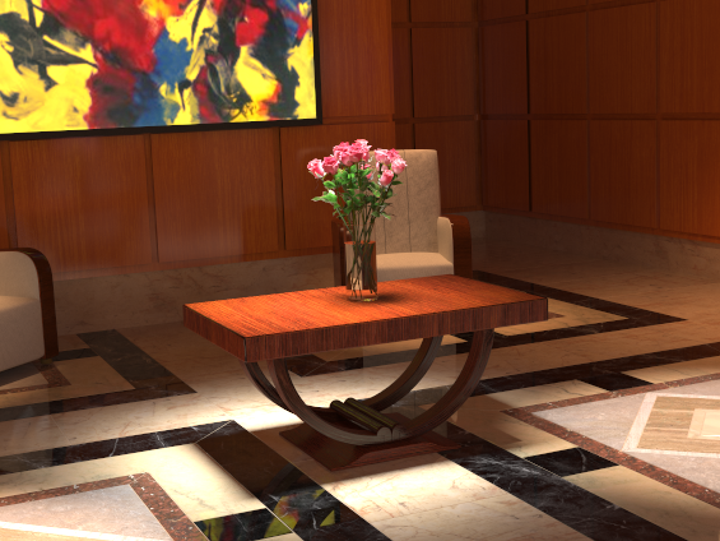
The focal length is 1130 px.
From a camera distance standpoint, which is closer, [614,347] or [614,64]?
[614,347]

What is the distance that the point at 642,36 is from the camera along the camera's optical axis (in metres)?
7.85

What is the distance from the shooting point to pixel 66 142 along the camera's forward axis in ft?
20.8

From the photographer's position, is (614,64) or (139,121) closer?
(139,121)

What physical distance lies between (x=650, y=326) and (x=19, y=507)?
3.64 m

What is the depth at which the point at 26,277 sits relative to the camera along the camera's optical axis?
565 cm

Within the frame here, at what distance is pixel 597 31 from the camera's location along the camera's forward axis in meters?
8.30

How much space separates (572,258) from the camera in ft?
28.4

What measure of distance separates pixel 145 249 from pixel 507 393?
265 centimetres

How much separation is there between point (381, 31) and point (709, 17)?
6.93 ft

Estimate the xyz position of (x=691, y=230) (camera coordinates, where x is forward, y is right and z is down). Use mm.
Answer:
(7594, 2224, -270)

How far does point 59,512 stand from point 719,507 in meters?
2.08

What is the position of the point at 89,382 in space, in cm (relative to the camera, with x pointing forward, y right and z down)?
(536, -128, 53)

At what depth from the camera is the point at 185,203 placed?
6.66 m

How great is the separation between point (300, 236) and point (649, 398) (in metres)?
2.88

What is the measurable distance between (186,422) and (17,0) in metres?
2.78

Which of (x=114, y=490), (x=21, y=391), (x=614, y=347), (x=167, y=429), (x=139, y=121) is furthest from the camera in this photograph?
(x=139, y=121)

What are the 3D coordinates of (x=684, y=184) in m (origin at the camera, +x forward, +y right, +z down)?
(7.61, 2.19, -0.58)

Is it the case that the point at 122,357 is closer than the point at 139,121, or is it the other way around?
the point at 122,357

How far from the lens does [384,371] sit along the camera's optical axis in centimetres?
533

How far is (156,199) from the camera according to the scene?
21.6 feet

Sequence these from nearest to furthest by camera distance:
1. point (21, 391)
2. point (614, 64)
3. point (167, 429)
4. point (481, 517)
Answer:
1. point (481, 517)
2. point (167, 429)
3. point (21, 391)
4. point (614, 64)

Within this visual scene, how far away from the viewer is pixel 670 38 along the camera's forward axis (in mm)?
7589
